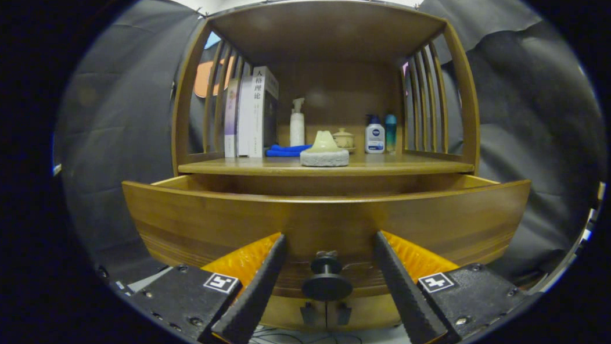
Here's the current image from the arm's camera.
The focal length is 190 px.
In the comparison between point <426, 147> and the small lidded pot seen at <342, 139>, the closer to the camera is point <426, 147>.
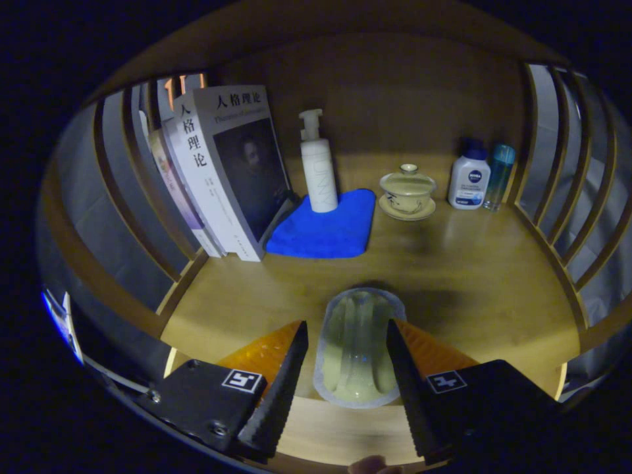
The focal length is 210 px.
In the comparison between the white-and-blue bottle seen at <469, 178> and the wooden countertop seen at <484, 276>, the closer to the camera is the wooden countertop.
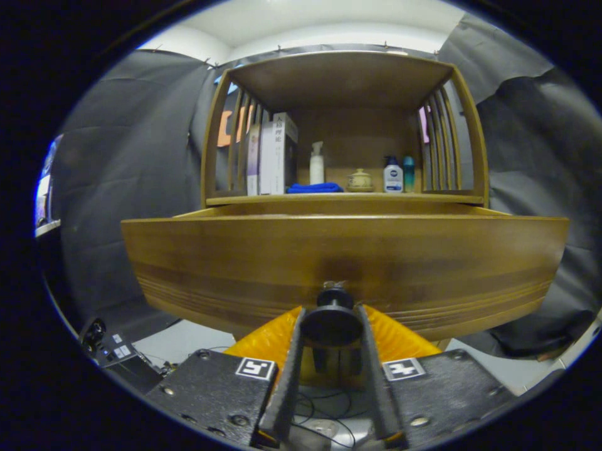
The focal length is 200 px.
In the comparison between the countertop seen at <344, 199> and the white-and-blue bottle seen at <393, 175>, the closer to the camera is the countertop.
